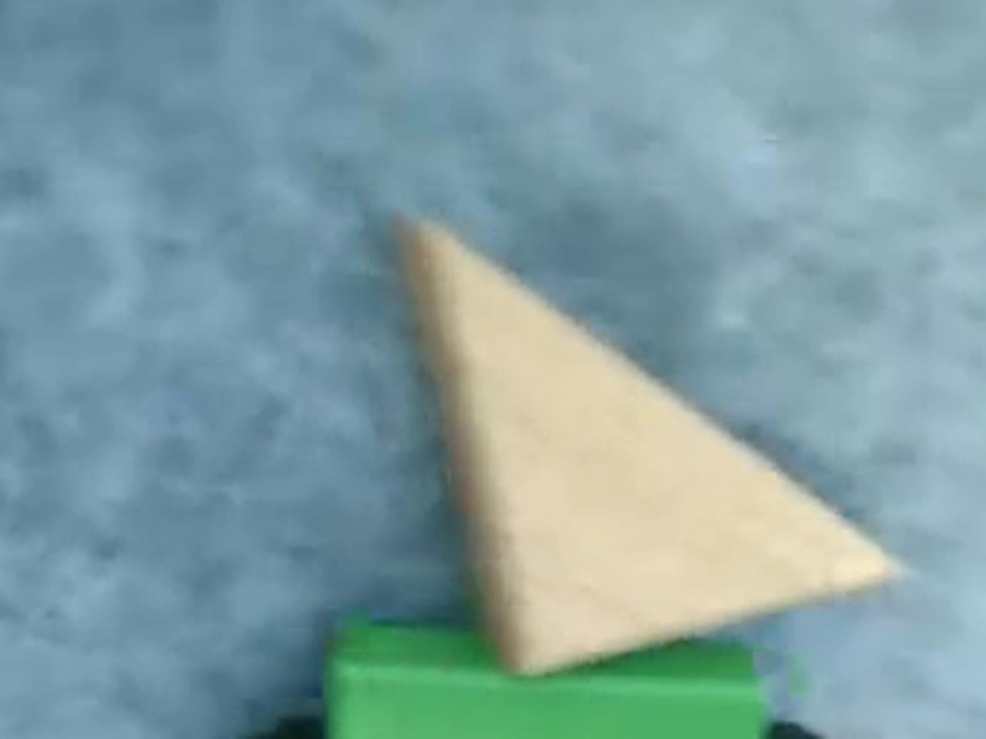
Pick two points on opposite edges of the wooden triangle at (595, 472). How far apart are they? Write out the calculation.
Actual span ≈ 2.4 cm
Opposite edges: (483, 627), (659, 385)
Apparent span = √((659 − 483)² + (627 − 385)²) = 299 px
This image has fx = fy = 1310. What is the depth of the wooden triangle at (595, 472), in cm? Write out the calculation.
Distance from the camera = focal length × actual span / apparent span = 1310 × 2.4 / 299 = 10.5 cm
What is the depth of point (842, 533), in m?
0.102
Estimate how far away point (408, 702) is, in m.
0.102
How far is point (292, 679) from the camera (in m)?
0.114
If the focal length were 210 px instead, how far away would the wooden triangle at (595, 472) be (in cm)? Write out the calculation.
Distance from the camera = focal length × actual span / apparent span = 210 × 2.4 / 299 = 1.7 cm
